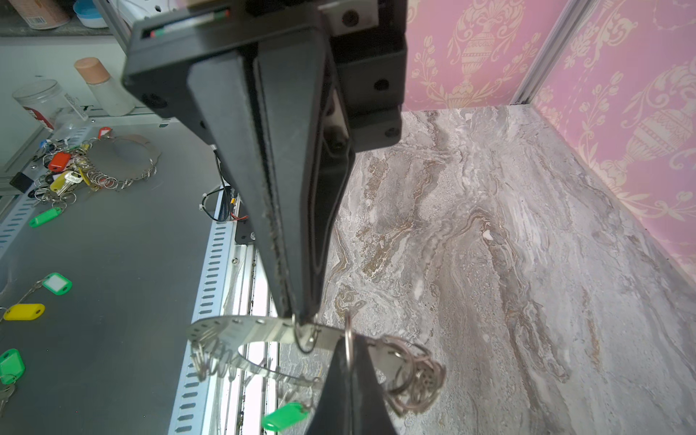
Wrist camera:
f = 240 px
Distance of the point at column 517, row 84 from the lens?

0.736 m

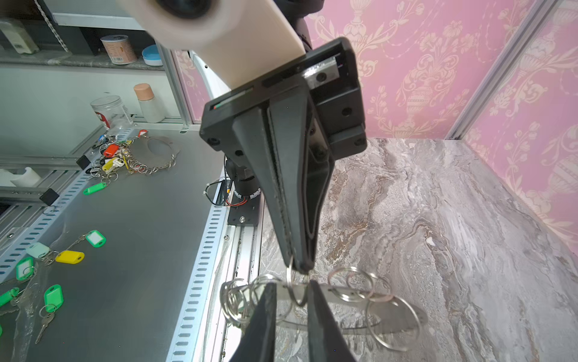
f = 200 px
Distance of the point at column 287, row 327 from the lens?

0.346 m

